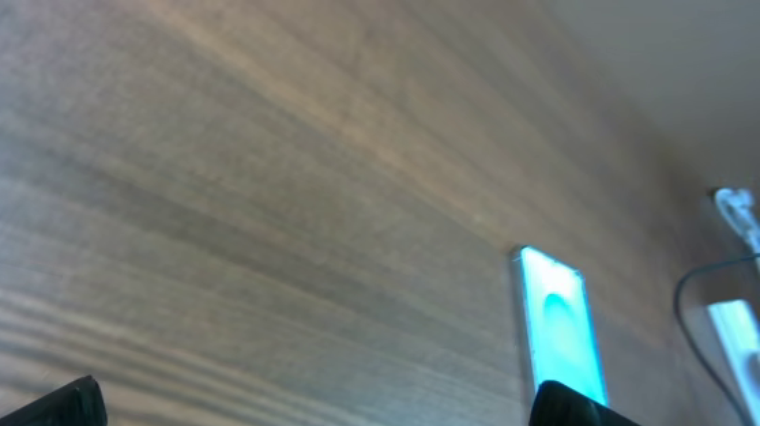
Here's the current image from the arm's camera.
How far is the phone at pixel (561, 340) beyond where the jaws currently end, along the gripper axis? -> 5.7 inches
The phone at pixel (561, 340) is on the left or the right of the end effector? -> right
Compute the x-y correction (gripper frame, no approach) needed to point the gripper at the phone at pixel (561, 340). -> right 5.7 inches, then down 3.8 inches
